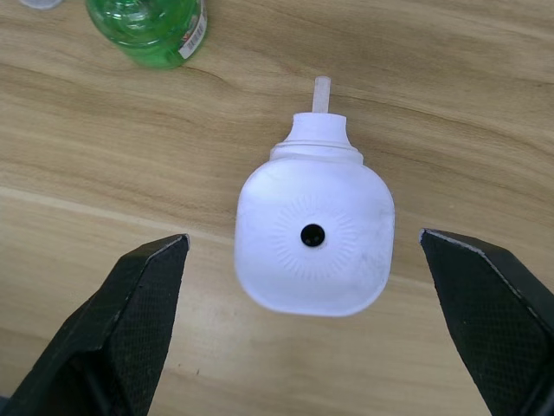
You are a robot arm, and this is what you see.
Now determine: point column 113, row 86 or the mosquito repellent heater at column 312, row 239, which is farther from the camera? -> When point column 113, row 86 and the mosquito repellent heater at column 312, row 239 are compared by camera distance, the farther is point column 113, row 86.
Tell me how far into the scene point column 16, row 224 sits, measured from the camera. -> The photo places point column 16, row 224 at a depth of 6.6 inches.
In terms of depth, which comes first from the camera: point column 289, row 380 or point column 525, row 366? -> Of the two, point column 289, row 380 and point column 525, row 366, the one nearest the camera is point column 525, row 366.
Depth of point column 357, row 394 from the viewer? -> The depth of point column 357, row 394 is 6.8 inches.
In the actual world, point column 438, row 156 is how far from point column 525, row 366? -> Straight-line distance, point column 438, row 156 to point column 525, row 366: 4.7 inches.
